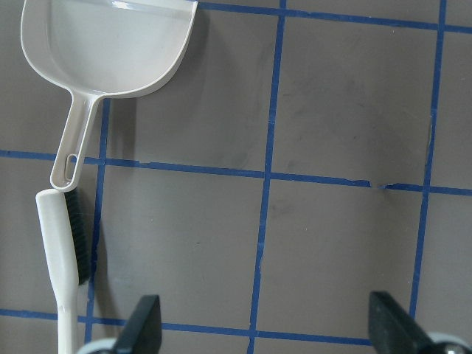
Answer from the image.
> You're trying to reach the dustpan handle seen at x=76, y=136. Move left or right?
Looks like left.
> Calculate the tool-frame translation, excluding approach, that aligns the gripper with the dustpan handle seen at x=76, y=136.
You'd move 22.8 cm left and 8.5 cm up.
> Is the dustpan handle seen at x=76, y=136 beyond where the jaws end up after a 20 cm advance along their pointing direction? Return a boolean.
True
